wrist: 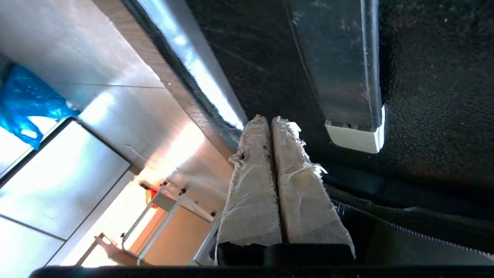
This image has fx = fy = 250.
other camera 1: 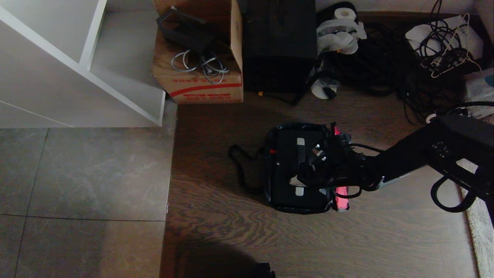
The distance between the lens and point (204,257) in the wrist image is 1.3 metres.
